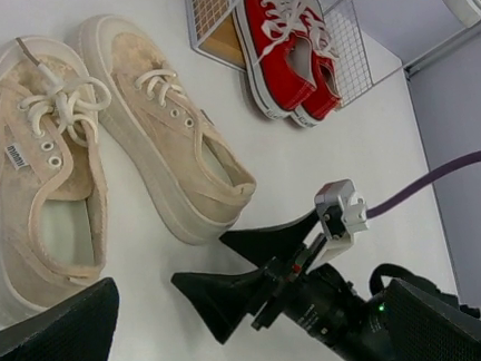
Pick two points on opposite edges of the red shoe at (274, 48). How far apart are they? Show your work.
True span ≈ 9.1 cm
Opposite edges: (244, 53), (311, 44)
Apparent span = √((311 − 244)² + (53 − 44)²) = 68 px
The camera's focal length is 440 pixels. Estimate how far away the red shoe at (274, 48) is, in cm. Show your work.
Distance = focal length × true span ÷ apparent span = 440 × 9.1 ÷ 68 = 58.9 cm
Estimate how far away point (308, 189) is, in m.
0.636
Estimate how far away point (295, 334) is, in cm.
52.8
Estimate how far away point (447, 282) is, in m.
0.846
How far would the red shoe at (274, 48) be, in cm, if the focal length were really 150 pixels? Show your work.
Distance = focal length × true span ÷ apparent span = 150 × 9.1 ÷ 68 = 20.1 cm
